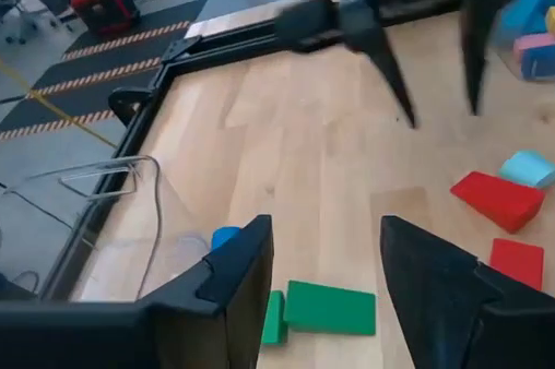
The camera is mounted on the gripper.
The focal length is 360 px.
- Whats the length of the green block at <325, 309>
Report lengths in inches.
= 2.5
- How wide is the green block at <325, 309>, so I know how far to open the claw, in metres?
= 0.032
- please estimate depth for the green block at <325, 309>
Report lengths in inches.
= 10.0
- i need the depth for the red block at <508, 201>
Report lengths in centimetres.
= 26.0
